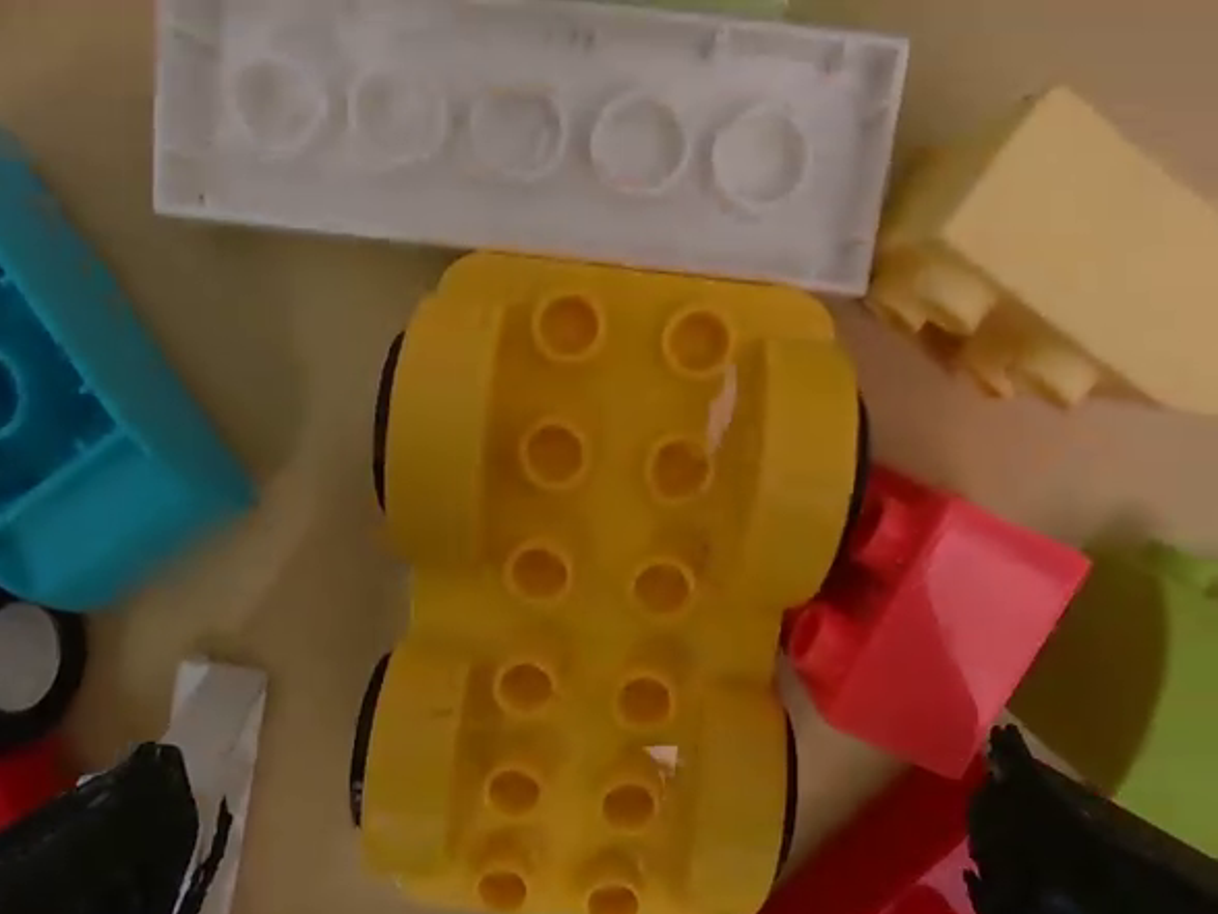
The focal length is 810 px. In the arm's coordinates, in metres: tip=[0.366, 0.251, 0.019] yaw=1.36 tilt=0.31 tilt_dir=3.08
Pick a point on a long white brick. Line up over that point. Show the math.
Long white brick: at (514, 59)
Spot straight below the gripper: (584, 719)
Offset right in the picture ≈ -0.009 m
Offset up in the picture ≈ 0.089 m
Picture right, in the arm's axes = (cos(yaw), sin(yaw)) = (cos(1.36), sin(1.36)) = (0.209, 0.978)
Picture up, in the arm's axes = (-sin(yaw), cos(yaw)) = (-0.978, 0.209)
Move = offset right × picture right + offset up × picture up = -0.009 × (0.209, 0.978) + 0.089 × (-0.978, 0.209) = (-0.089, 0.010) m
Goal = tip + move = (0.366, 0.251) + (-0.089, 0.010) = (0.277, 0.261) m
Length of the move = √((-0.089)² + 0.010²) = 0.090 m
Lined up already (within 0.02 m)? 0.090 ≥ 0.02, so no
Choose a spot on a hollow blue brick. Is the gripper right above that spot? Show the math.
Hollow blue brick: at (100, 442)
Spot straight below the gripper: (584, 719)
Offset right in the picture ≈ -0.065 m
Offset up in the picture ≈ 0.040 m
Picture right, in the arm's axes = (cos(yaw), sin(yaw)) = (cos(1.36), sin(1.36)) = (0.209, 0.978)
Picture up, in the arm's axes = (-sin(yaw), cos(yaw)) = (-0.978, 0.209)
Move = offset right × picture right + offset up × picture up = -0.065 × (0.209, 0.978) + 0.040 × (-0.978, 0.209) = (-0.053, -0.055) m
Goal = tip + move = (0.366, 0.251) + (-0.053, -0.055) = (0.313, 0.196) m
Length of the move = √((-0.053)² + (-0.055)²) = 0.076 m
Lined up (within 0.02 m)? 0.076 ≥ 0.02, so no
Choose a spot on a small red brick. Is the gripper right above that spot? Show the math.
Small red brick: at (960, 639)
Spot straight below the gripper: (584, 719)
Offset right in the picture ≈ 0.049 m
Offset up in the picture ≈ 0.015 m
Picture right, in the arm's axes = (cos(yaw), sin(yaw)) = (cos(1.36), sin(1.36)) = (0.209, 0.978)
Picture up, in the arm's axes = (-sin(yaw), cos(yaw)) = (-0.978, 0.209)
Move = offset right × picture right + offset up × picture up = 0.049 × (0.209, 0.978) + 0.015 × (-0.978, 0.209) = (-0.004, 0.051) m
Goal = tip + move = (0.366, 0.251) + (-0.004, 0.051) = (0.362, 0.302) m
Length of the move = √((-0.004)² + 0.051²) = 0.051 m
Lined up (within 0.02 m)? 0.051 ≥ 0.02, so no
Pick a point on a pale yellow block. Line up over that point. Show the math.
Pale yellow block: at (1084, 245)
Spot straight below the gripper: (584, 719)
Offset right in the picture ≈ 0.058 m
Offset up in the picture ≈ 0.063 m
Picture right, in the arm's axes = (cos(yaw), sin(yaw)) = (cos(1.36), sin(1.36)) = (0.209, 0.978)
Picture up, in the arm's axes = (-sin(yaw), cos(yaw)) = (-0.978, 0.209)
Move = offset right × picture right + offset up × picture up = 0.058 × (0.209, 0.978) + 0.063 × (-0.978, 0.209) = (-0.049, 0.070) m
Goal = tip + move = (0.366, 0.251) + (-0.049, 0.070) = (0.317, 0.321) m
Length of the move = √((-0.049)² + 0.070²) = 0.085 m
Lined up already (within 0.02 m)? 0.085 ≥ 0.02, so no
